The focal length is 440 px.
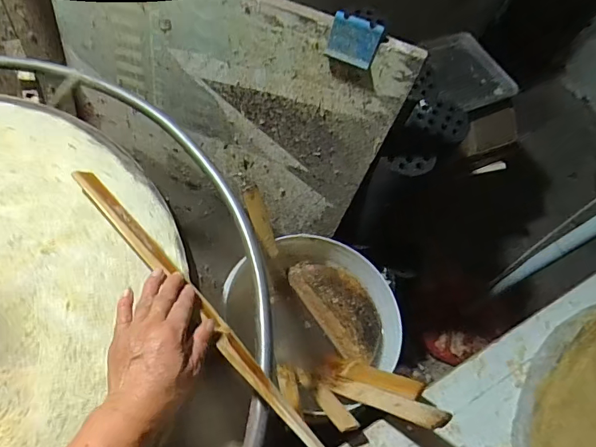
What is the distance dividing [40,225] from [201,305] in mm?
218

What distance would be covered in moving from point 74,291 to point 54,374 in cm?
9.0

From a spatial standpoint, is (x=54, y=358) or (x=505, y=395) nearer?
(x=54, y=358)

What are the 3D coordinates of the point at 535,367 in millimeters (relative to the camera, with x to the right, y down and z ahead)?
(349, 217, 712)

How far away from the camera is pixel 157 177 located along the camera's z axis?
3.150 feet

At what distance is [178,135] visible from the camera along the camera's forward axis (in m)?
0.62

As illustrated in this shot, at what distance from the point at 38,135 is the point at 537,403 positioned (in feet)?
2.58

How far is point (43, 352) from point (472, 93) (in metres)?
1.17

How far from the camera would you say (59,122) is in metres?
0.56

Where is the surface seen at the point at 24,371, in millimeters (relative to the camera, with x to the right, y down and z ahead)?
(-278, 150, 406)

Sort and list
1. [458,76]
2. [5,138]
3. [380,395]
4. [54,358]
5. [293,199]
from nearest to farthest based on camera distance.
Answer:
1. [54,358]
2. [5,138]
3. [380,395]
4. [293,199]
5. [458,76]

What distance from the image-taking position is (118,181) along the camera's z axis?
535mm

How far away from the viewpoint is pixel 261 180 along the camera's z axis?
0.88 metres

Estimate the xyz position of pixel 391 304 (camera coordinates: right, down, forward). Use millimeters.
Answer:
(146, 131, 734)

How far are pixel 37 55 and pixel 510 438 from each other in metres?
1.03

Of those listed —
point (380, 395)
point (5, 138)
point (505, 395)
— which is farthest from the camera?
point (505, 395)

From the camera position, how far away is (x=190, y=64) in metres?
0.73

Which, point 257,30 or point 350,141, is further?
point 350,141

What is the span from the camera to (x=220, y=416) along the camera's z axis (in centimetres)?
79.5

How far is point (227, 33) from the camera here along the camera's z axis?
0.67 m

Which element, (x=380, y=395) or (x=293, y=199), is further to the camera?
(x=293, y=199)

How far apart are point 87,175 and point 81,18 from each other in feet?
1.27

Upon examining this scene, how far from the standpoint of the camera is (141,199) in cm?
52.8
